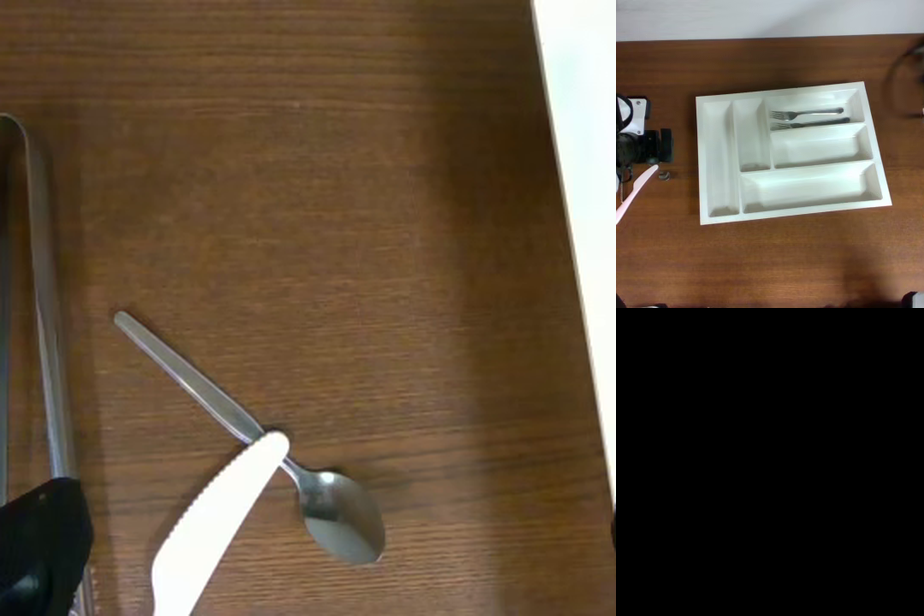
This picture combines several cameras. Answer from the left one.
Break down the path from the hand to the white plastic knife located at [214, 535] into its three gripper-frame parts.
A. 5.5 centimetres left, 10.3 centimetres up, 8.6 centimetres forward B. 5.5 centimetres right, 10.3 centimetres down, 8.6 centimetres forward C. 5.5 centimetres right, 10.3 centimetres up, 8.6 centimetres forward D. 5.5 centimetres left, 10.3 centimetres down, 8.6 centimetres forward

D

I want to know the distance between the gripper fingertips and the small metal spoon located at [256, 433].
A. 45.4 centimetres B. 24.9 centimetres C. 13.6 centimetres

C

